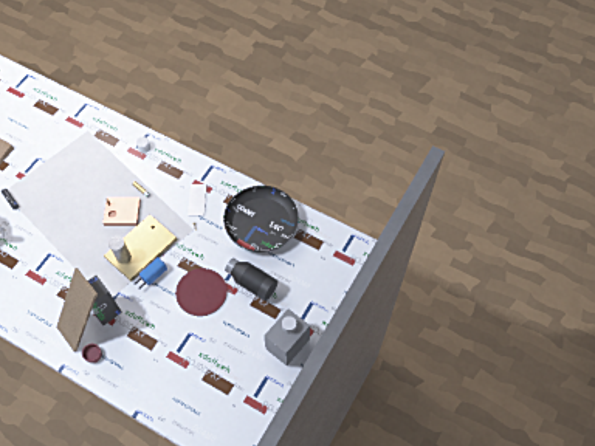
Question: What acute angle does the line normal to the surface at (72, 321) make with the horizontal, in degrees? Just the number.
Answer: 33

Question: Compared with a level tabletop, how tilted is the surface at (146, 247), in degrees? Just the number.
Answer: 0

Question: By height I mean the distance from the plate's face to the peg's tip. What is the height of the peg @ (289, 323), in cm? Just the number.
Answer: 1.7

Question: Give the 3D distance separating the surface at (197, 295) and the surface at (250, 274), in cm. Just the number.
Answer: 11.0

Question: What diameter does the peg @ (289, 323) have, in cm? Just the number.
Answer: 2.4

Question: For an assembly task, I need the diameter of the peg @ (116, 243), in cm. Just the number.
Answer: 2.8

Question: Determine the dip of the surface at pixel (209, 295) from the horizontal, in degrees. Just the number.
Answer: 0

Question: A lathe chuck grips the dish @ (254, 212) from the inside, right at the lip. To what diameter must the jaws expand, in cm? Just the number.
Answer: 14.2

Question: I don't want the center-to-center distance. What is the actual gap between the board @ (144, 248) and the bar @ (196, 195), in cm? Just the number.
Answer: 5.0

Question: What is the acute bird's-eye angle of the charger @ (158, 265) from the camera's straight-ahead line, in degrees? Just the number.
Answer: 43

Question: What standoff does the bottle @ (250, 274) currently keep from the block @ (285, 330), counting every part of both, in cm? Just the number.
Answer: 5.7

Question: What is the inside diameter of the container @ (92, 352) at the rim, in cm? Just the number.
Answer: 2.9

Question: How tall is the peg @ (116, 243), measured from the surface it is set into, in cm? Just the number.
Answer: 5.9

